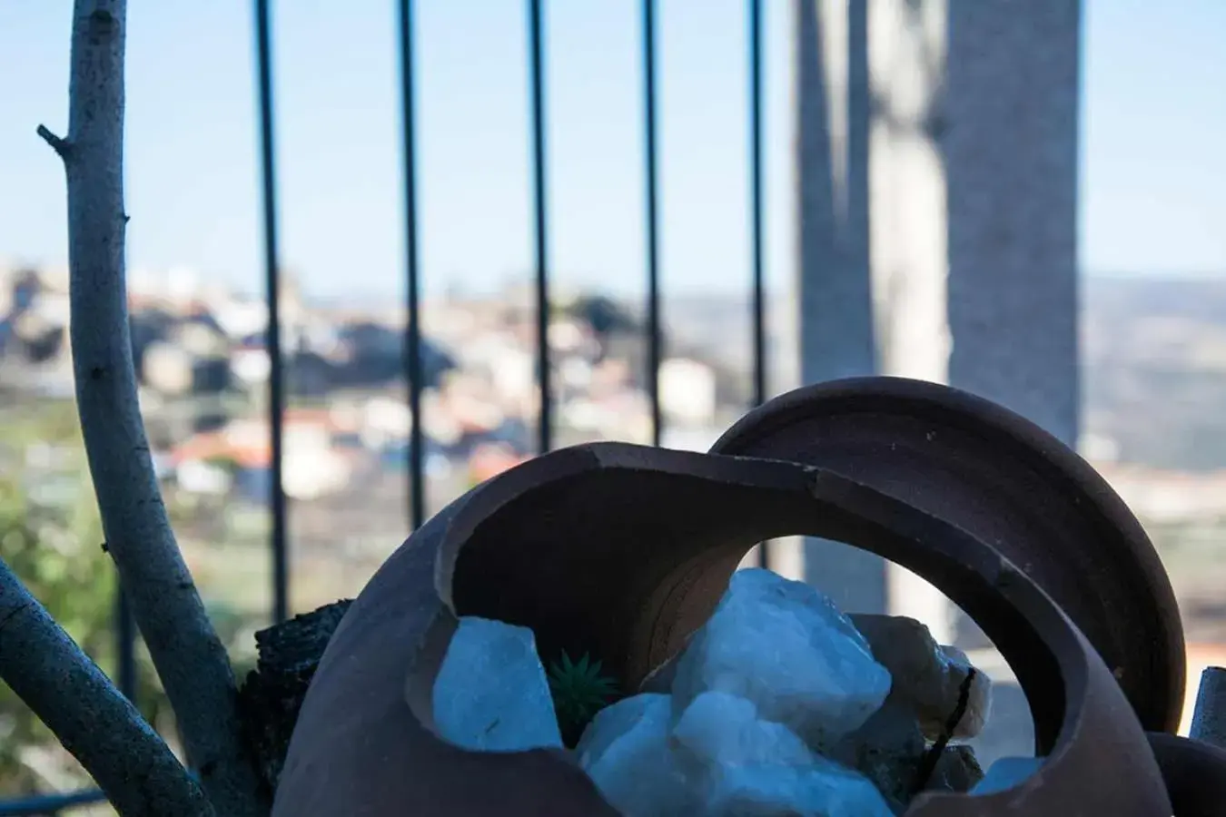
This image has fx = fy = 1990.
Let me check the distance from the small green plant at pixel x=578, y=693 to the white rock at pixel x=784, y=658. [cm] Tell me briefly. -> That's roughly 9.2 centimeters.
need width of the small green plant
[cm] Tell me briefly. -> That'd be about 3.5 centimeters.
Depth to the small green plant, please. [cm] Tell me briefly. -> 75.2 centimeters or so.
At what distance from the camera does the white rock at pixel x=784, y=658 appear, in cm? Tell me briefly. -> 70.0 centimeters from the camera.
